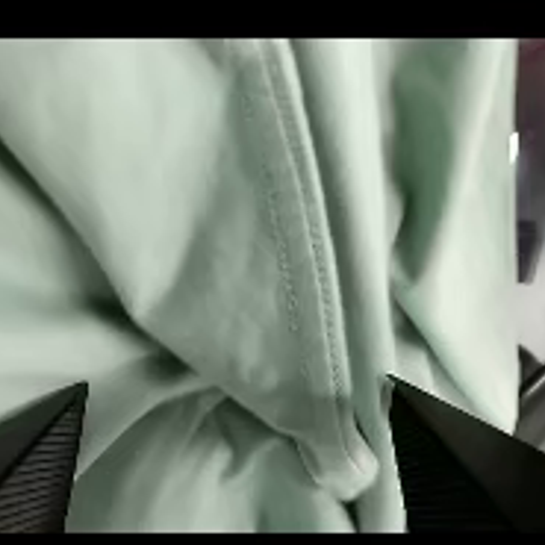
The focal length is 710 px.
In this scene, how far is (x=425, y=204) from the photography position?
26.1 cm

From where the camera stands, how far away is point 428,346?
0.314 metres

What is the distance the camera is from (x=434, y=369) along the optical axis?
32.5 cm

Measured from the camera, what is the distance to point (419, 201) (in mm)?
260
